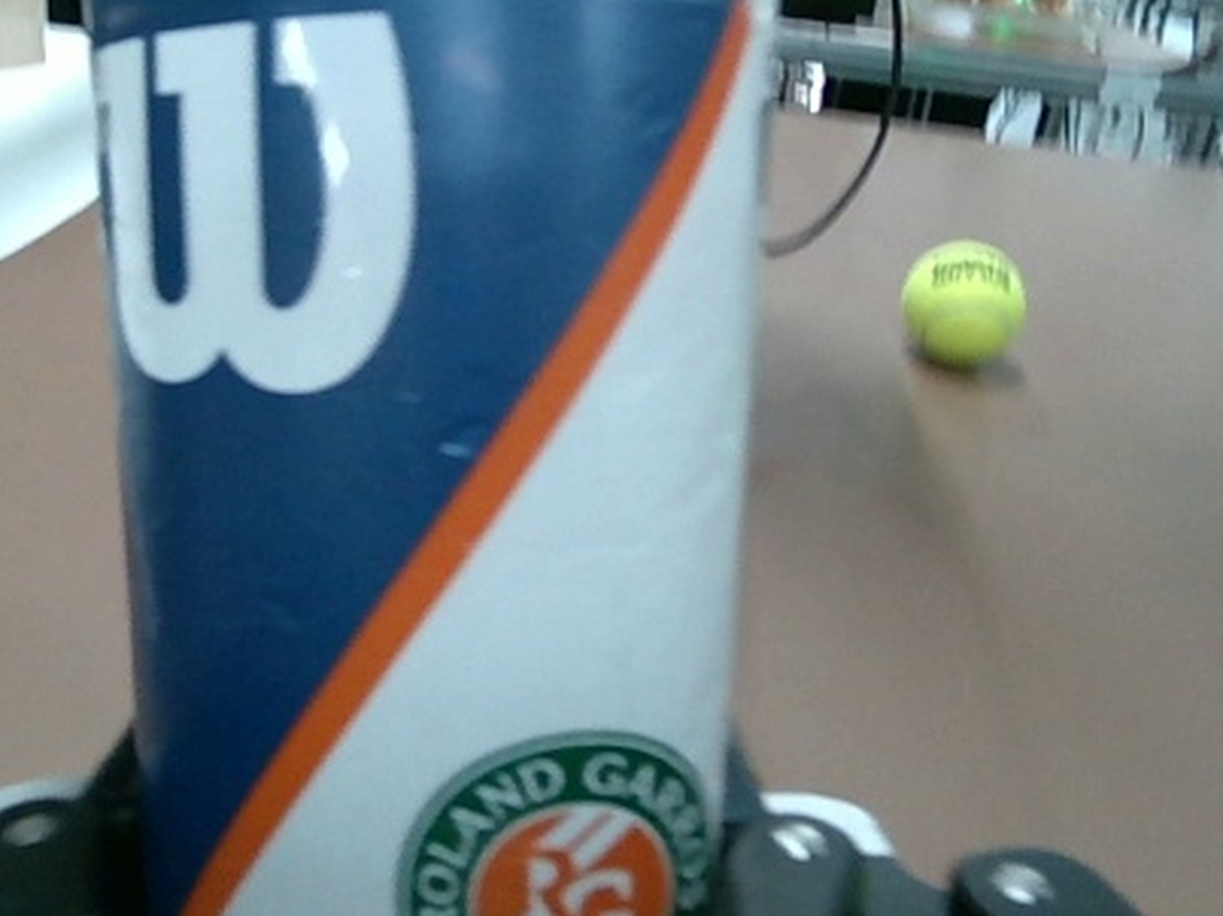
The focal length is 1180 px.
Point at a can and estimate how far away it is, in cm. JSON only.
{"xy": [429, 19], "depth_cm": 9.0}
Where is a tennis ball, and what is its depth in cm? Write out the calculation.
Pixel: (963, 286)
Opposite edges: (963, 241), (963, 368)
Size in the image = 368 - 241 = 127 px
Actual size: about 7.6 cm
Distance from the camera = focal length * actual size / size in the image = 1180 * 7.6 / 127 = 70.6 cm
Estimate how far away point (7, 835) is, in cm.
11.3
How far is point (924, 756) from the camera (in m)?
0.395
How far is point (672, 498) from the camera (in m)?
0.102
